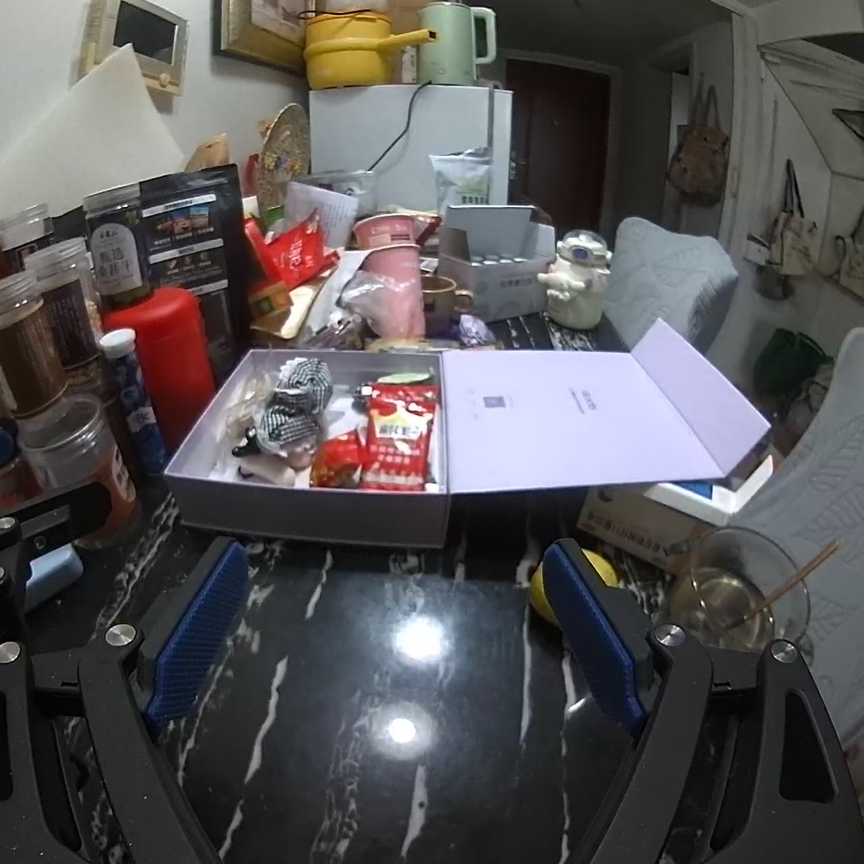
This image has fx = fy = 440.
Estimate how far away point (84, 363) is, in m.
0.311
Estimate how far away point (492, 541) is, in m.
0.339
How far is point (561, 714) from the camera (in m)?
0.216
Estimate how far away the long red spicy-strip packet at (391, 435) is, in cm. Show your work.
True size ≈ 5.2 cm
Endpoints: (367, 434), (430, 439)
Size in pixels = sqrt((430 - 367)^2 + (439 - 434)^2) = 63 px
Distance = focal length * true size / size in pixels = 440 * 5.2 / 63 = 36.3 cm
